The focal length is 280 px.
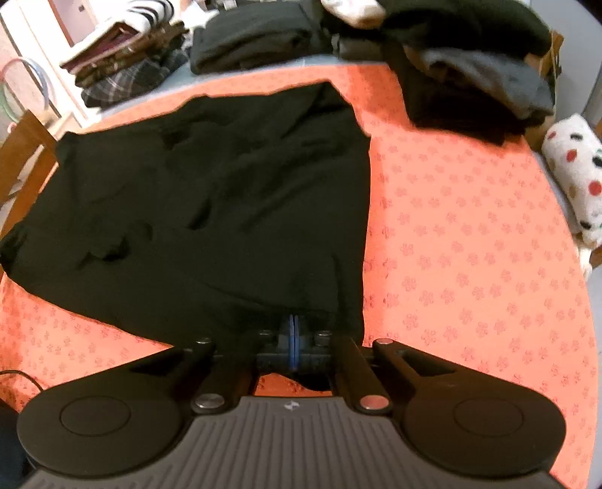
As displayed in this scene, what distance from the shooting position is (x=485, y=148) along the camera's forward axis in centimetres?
24.9

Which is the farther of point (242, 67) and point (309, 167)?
point (242, 67)

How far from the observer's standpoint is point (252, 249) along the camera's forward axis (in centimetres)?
21.0

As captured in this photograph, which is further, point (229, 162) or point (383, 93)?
point (383, 93)

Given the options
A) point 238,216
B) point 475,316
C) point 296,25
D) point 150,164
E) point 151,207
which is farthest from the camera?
point 296,25

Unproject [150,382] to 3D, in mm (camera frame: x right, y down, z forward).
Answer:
(-35, 32, 58)

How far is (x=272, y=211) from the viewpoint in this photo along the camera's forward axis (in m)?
0.220

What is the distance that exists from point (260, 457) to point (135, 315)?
208 mm

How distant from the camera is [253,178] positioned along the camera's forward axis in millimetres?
225

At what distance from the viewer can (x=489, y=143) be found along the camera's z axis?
25.2 centimetres

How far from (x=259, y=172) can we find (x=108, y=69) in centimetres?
46.5

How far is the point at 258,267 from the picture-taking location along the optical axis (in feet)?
0.665

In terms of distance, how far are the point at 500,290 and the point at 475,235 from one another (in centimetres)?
5.3

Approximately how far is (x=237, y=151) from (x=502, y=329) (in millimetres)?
280

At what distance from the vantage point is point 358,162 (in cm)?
23.4

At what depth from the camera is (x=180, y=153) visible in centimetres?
26.7

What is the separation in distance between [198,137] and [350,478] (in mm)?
295

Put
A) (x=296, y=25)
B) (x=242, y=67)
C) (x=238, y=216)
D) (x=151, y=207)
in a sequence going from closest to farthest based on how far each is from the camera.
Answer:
(x=238, y=216), (x=151, y=207), (x=296, y=25), (x=242, y=67)

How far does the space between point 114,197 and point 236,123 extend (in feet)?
0.560

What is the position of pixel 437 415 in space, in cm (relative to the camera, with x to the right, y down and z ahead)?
(3.1, 3.5, 4.7)

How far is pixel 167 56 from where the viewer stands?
1.406 feet

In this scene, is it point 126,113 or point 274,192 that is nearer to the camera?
point 274,192

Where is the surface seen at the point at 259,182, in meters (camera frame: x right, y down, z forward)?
(-0.028, -0.057, 0.225)
